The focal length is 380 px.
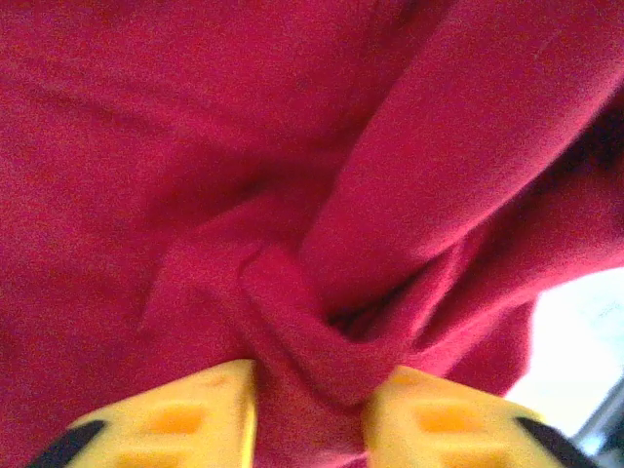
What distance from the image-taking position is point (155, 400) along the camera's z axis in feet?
0.230

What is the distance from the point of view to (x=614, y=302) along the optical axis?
0.324 meters

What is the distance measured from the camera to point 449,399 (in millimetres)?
70

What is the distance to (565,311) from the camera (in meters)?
0.295

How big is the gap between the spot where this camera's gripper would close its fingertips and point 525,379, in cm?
23.0

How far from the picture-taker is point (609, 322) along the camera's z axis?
0.313 metres

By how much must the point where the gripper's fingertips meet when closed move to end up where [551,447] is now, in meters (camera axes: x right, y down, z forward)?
(0.036, -0.004, -0.036)

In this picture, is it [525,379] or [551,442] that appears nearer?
[551,442]

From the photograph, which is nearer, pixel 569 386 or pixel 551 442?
pixel 551 442

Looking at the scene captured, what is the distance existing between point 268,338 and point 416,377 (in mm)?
32

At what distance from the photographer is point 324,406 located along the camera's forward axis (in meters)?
0.077

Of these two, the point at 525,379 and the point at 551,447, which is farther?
the point at 525,379

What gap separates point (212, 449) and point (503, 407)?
50mm

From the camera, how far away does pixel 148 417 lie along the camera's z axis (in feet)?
0.218

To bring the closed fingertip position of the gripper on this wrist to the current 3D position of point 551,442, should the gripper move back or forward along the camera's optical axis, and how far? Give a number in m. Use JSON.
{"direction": "back", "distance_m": 0.035}

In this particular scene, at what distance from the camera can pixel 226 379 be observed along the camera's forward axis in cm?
7.8

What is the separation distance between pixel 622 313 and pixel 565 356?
93 millimetres

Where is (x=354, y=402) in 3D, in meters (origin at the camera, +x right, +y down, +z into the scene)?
(0.009, 0.033, 0.075)

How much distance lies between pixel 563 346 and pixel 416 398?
0.909ft

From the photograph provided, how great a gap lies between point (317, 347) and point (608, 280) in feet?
1.209

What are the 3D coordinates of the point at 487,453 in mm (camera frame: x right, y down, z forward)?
(28, 34, 58)

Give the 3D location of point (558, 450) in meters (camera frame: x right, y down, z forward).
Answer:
(0.037, 0.032, 0.055)

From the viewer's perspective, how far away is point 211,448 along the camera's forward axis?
56 mm
